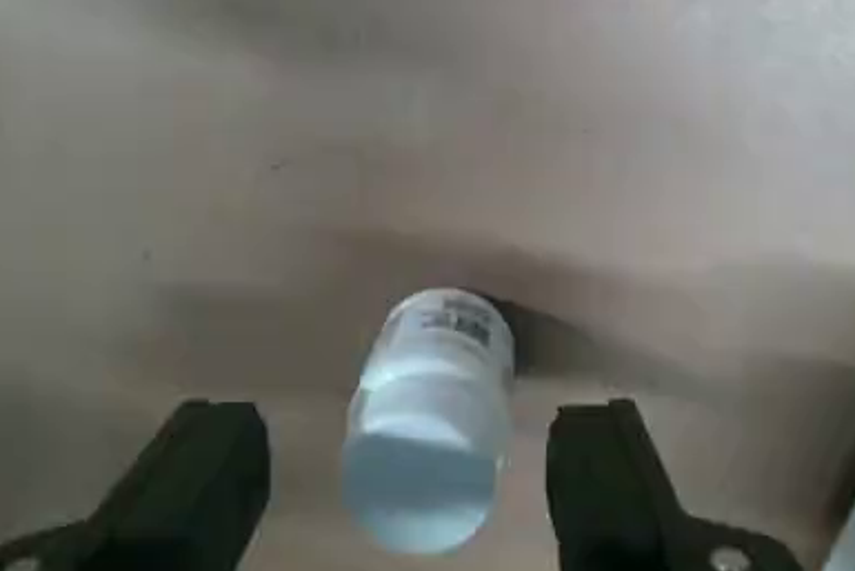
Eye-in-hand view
<question>Teleop here, how wide is the medicine bottle at (x=429, y=423) so I can set the jaws? (Unit: cm) Number only.</question>
<answer>3.0</answer>
